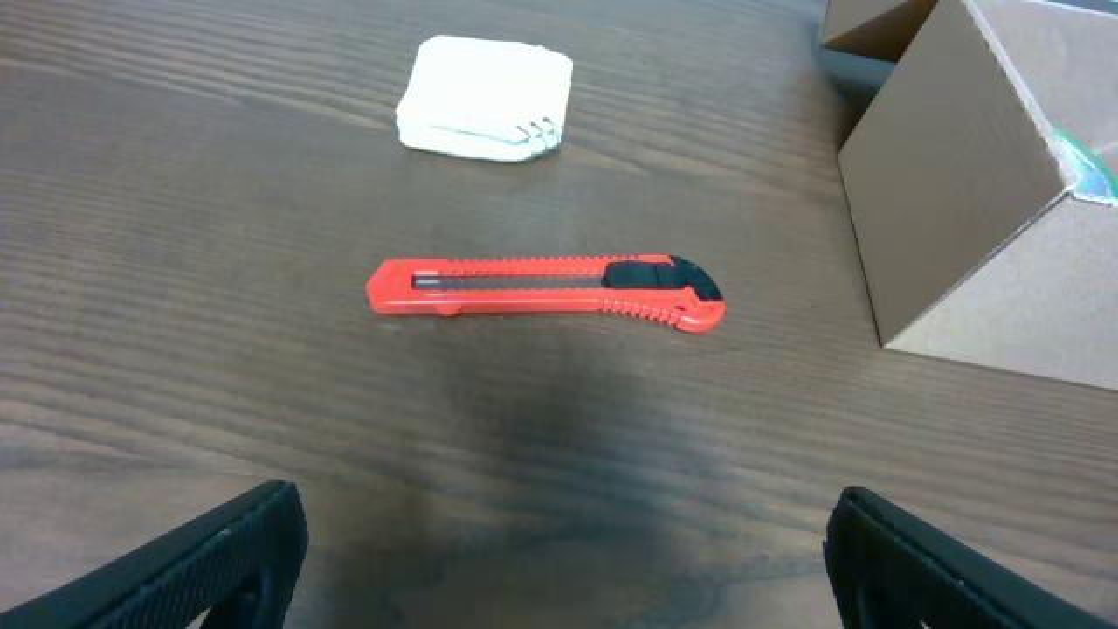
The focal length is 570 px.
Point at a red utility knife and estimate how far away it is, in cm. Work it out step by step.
Position in the image: (654, 287)
Opposite edges: (375, 275), (720, 295)
Size in the image = √((720 - 375)² + (295 - 275)²) = 346 px
Actual size ≈ 14.3 cm
Depth = focal length × actual size / size in the image = 570 × 14.3 / 346 = 23.6 cm
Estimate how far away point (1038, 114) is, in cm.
18.5
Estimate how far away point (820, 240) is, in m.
0.29
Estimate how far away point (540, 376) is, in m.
0.22
